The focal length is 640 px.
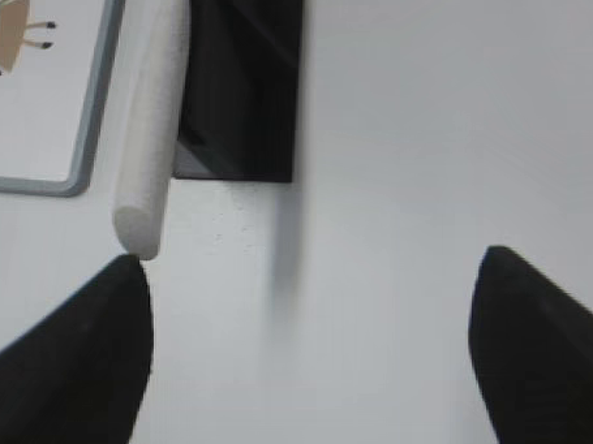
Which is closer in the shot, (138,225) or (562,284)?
(138,225)

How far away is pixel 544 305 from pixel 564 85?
0.35 m

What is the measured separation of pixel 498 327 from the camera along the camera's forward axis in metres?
0.11

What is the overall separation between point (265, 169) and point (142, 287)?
29.8 centimetres

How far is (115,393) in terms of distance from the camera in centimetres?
10.5

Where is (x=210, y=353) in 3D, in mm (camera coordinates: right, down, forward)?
(-52, 79, 397)

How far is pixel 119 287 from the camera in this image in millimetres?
104

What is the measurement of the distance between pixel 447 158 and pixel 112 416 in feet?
1.09

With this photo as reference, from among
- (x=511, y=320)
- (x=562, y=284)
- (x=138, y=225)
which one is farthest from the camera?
(x=562, y=284)

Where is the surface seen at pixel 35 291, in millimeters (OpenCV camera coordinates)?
(-165, 43, 418)

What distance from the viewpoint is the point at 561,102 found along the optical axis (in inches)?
15.81

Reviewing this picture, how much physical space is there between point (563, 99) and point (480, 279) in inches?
13.03

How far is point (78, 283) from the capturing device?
416mm

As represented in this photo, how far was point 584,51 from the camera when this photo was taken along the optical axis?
407 mm

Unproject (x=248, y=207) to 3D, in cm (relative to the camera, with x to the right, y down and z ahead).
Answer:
(-3.1, -0.9, 41.2)

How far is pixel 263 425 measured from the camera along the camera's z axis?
386 mm

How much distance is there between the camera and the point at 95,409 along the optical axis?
0.320 feet

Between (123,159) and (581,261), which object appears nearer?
(123,159)

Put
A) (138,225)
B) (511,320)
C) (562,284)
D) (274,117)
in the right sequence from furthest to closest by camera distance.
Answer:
1. (274,117)
2. (562,284)
3. (138,225)
4. (511,320)

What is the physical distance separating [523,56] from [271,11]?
17.3cm

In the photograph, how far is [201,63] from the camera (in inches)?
12.23

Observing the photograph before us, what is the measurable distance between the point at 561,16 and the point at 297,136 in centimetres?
19.3

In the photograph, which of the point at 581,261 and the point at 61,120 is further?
the point at 61,120
